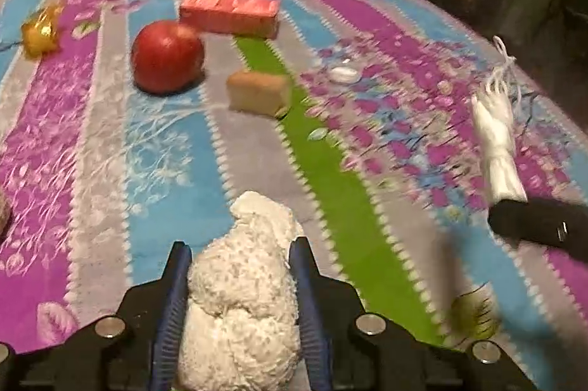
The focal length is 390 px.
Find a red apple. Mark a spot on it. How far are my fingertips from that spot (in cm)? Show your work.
Where the fingertips would meet: pixel (241, 262), depth ≈ 13.1 cm
Red apple: pixel (166, 49), depth ≈ 37.1 cm
Forward = object depth - fingertip depth = 37.1 - 13.1 = 24.0 cm
Right of the fingertips ≈ -7.5 cm
Down from the fingertips ≈ -14.6 cm
Distance = sqrt(forward^2 + right^2 + down^2) = sqrt(24.0^2 + (-7.5)^2 + (-14.6)^2) = 29.1 cm
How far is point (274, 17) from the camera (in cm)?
48.8
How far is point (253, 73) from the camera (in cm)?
36.3
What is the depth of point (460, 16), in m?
1.38
